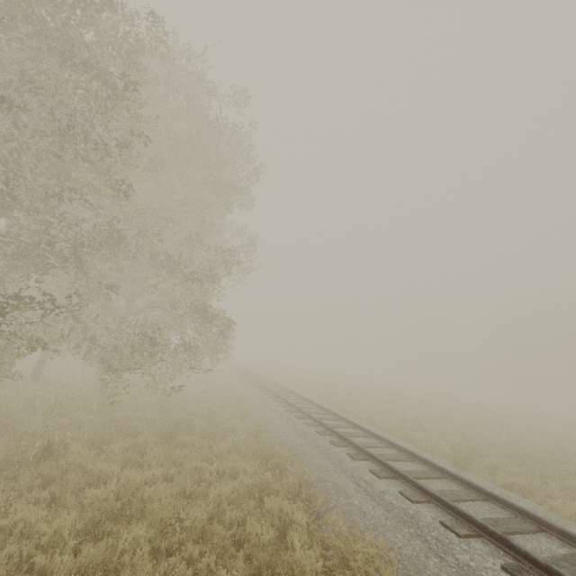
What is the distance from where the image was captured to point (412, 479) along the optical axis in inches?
253

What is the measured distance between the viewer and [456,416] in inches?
827

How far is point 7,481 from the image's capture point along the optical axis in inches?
212

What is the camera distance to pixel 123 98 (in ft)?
20.8

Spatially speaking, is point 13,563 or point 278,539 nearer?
point 13,563

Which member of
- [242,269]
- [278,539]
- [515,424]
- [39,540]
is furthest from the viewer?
[515,424]

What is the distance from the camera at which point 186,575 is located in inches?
140

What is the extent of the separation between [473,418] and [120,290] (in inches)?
904

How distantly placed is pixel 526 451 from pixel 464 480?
8558 millimetres

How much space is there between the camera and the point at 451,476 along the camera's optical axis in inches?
285

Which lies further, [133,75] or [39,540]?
[133,75]

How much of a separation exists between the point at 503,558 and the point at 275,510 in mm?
3611

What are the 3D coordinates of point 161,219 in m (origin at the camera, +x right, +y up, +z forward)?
(-5.64, 3.07, 12.85)

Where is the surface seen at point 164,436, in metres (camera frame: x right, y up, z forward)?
(-3.87, -4.65, 9.00)

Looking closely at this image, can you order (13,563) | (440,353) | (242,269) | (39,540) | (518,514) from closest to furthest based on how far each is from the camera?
(13,563)
(39,540)
(518,514)
(242,269)
(440,353)

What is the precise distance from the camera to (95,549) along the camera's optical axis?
12.4 feet

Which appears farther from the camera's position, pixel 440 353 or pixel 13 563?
pixel 440 353

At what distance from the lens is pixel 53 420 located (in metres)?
8.10

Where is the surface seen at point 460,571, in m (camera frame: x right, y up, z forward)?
(2.50, -4.10, 4.17)

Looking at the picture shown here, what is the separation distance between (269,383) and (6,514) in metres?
18.3

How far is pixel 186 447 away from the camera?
795 centimetres
